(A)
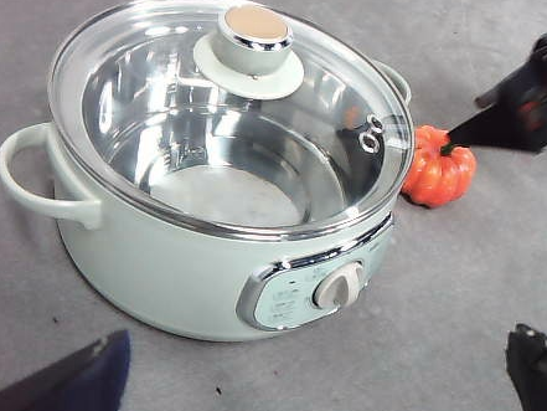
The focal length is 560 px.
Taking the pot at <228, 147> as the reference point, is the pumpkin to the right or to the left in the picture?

right

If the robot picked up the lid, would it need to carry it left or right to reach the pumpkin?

right

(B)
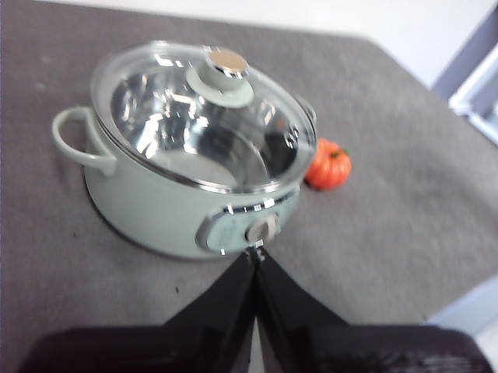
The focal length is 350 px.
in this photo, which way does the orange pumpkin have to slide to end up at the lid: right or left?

left

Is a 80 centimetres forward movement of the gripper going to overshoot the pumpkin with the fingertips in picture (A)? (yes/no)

yes

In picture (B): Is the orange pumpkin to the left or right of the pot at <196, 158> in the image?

right

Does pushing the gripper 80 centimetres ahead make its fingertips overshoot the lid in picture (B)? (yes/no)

yes

